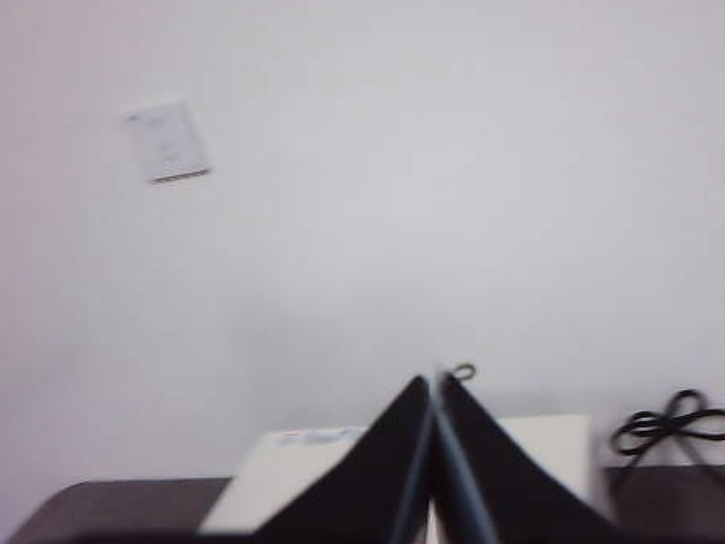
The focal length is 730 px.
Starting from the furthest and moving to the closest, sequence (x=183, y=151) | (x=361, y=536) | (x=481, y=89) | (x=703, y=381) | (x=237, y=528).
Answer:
(x=183, y=151) → (x=703, y=381) → (x=481, y=89) → (x=237, y=528) → (x=361, y=536)

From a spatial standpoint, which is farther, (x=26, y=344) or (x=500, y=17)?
(x=26, y=344)

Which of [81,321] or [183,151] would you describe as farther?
[81,321]

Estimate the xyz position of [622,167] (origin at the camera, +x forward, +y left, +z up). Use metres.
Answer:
(0.746, -0.274, 0.111)

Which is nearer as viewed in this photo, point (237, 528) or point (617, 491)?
point (237, 528)

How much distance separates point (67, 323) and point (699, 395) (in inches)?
33.61

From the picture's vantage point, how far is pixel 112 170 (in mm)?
947

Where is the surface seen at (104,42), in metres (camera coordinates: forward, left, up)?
(0.871, 0.295, 0.264)

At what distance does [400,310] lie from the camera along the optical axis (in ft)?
2.978

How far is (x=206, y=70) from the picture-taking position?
2.778 ft

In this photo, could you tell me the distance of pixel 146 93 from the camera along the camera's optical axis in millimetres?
883

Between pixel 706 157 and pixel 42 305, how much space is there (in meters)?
0.894

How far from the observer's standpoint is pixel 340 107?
817 mm

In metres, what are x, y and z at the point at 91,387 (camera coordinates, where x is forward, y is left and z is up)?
(1.131, 0.396, -0.170)

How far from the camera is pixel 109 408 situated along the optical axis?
1.141m

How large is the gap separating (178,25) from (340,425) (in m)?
0.549

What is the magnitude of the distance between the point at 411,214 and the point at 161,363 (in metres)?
0.450

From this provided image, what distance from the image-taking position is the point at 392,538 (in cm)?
8.3

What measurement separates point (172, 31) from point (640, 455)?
729 mm

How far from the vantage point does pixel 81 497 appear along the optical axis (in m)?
1.205

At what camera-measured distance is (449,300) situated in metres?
0.880

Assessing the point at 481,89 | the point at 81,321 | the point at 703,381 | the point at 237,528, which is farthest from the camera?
the point at 81,321

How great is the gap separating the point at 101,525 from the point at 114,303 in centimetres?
33.6
